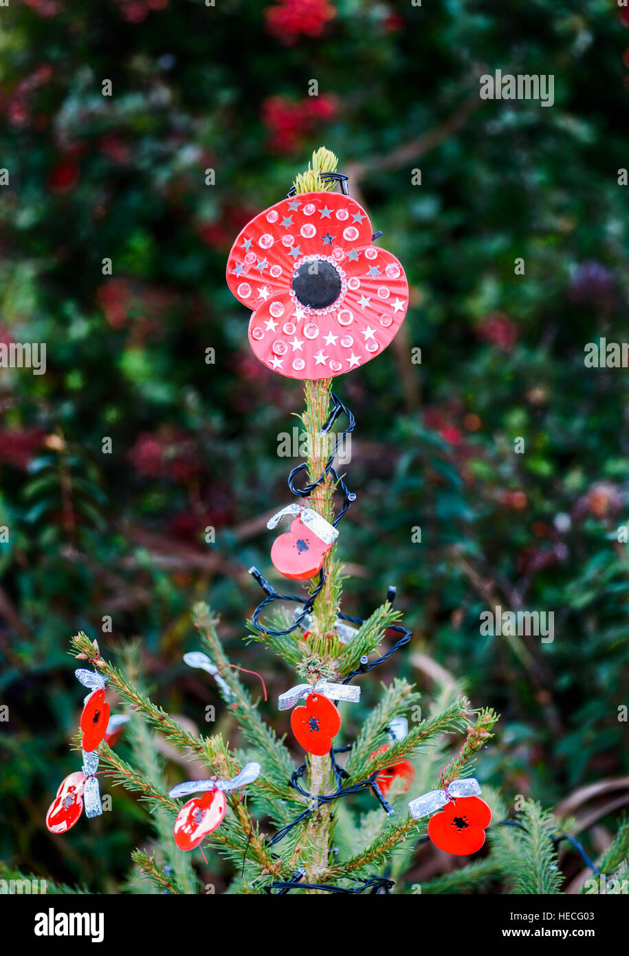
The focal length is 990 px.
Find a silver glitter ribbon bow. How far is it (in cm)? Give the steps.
Position in the image: (218, 784)
Edge pixels: (168, 794), (259, 772)
Span in the image = sqrt((259 - 168)^2 + (794 - 772)^2) = 94 px
Physical span ≈ 5.7 cm
Depth = focal length * physical span / span in the image = 990 * 5.7 / 94 = 60.0 cm
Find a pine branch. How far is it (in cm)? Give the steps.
Position in the image: (181, 737)
Edge pixels: (71, 639), (280, 869)
Span in the image = sqrt((280 - 71)^2 + (869 - 639)^2) = 311 px
Physical span ≈ 20.3 cm
Depth = focal length * physical span / span in the image = 990 * 20.3 / 311 = 64.6 cm
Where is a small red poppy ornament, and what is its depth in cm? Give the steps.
Position in the image: (316, 286)
Edge pixels: (282, 200), (349, 370)
Span in the image = sqrt((349 - 282)^2 + (370 - 200)^2) = 183 px
Physical span ≈ 12.9 cm
Depth = focal length * physical span / span in the image = 990 * 12.9 / 183 = 69.8 cm
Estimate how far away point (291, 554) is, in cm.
67.3
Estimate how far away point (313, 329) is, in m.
0.698
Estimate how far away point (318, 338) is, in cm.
69.5
